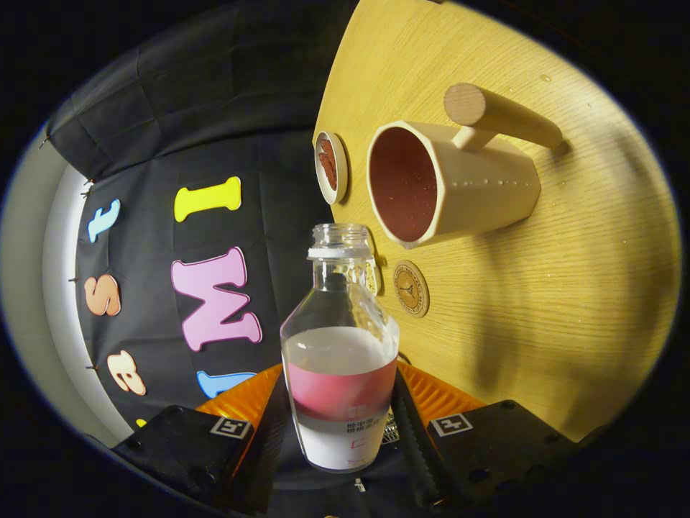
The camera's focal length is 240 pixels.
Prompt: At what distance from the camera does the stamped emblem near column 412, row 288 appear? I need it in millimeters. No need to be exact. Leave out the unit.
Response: 341

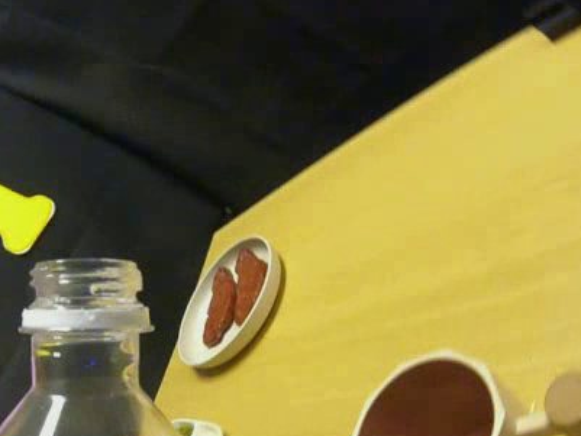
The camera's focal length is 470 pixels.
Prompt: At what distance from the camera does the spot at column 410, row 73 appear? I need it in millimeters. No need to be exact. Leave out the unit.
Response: 969

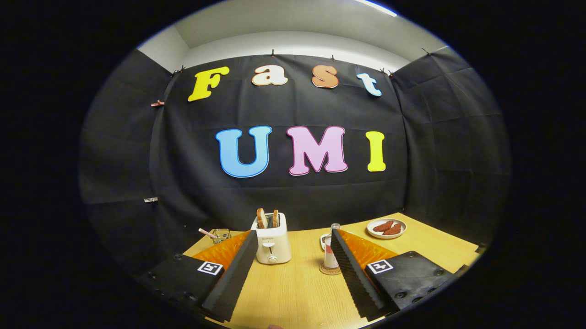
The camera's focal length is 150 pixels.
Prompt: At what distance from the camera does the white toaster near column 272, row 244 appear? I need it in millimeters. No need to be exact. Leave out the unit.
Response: 408

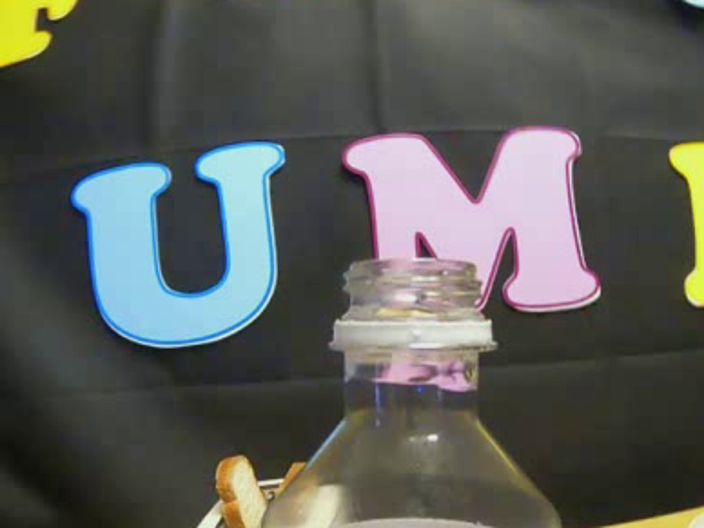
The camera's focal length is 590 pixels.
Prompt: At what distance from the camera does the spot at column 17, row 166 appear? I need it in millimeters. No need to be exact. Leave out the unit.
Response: 811

